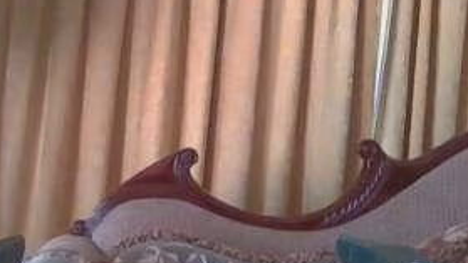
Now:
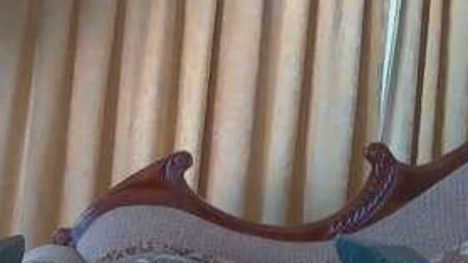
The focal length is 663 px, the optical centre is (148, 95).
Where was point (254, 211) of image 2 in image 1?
[255, 203]
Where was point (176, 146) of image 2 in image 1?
[182, 143]
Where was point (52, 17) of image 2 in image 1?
[65, 23]
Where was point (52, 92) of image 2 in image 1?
[66, 94]
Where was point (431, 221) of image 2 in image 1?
[418, 211]
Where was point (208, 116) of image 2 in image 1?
[212, 115]
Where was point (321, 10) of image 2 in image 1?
[317, 16]
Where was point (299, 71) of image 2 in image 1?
[297, 72]
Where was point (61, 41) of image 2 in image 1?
[73, 45]
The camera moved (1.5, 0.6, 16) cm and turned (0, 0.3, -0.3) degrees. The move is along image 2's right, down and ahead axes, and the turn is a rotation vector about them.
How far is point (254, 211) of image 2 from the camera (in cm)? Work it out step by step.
In image 1: (255, 203)
Lens distortion: small
Without the rotation = (255, 203) rotated by (0, -0.3, 0.3) degrees = (251, 203)
Parallax in y = 203 − 211 = -8 px, too small to triangulate
Estimated depth ≈ 239.1 cm
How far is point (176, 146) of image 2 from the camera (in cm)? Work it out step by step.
In image 1: (182, 143)
Lens distortion: small
Without the rotation = (182, 143) rotated by (0, -0.3, 0.3) degrees = (178, 143)
Parallax in y = 143 − 146 = -3 px, too small to triangulate
Estimated depth ≈ 244.2 cm
